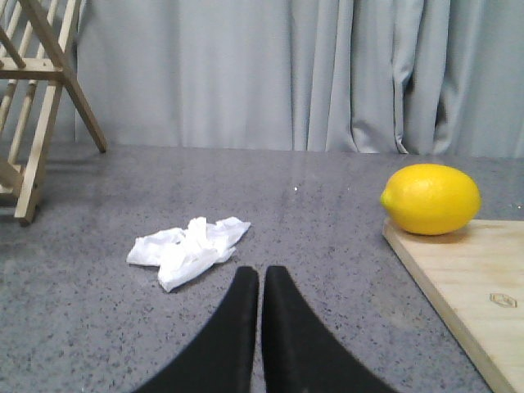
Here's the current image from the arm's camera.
1. If this photo were rotated 180 degrees, which side would the wooden rack seen at (20, 180) be on, left or right?
right
2. Suppose a half-photo thumbnail must include the lemon. Which half, left or right, should it show?
right
3. In a mirrored, selfie-style preview of this shot, which way from the white tissue is the lemon: right or left?
left
